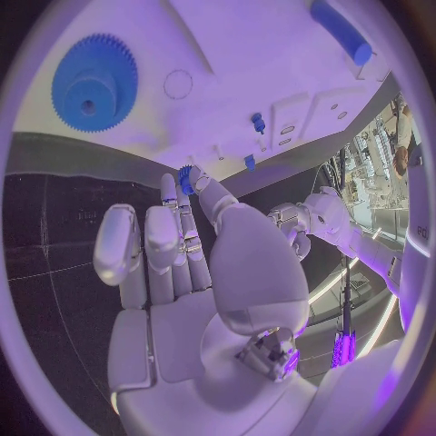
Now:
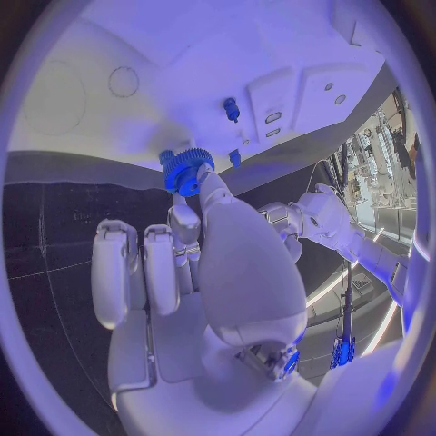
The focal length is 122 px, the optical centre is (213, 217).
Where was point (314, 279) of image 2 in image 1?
[313, 279]
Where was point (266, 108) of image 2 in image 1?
[284, 123]
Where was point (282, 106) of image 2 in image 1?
[296, 121]
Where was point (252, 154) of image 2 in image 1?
[264, 159]
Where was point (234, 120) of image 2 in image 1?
[261, 131]
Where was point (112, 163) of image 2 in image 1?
[141, 160]
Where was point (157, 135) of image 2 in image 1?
[191, 139]
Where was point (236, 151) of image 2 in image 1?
[251, 156]
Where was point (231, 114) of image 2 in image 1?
[258, 127]
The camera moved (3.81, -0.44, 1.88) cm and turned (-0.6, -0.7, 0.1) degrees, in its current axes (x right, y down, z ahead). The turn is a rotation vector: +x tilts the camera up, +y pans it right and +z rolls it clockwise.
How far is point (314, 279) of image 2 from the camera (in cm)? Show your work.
Match in image 1: (313, 279)
Lens distortion: too large to triangulate
Estimated depth: about 91.9 cm
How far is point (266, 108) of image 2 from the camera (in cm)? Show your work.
Match in image 1: (284, 123)
Lens distortion: too large to triangulate
Estimated depth: about 11.6 cm
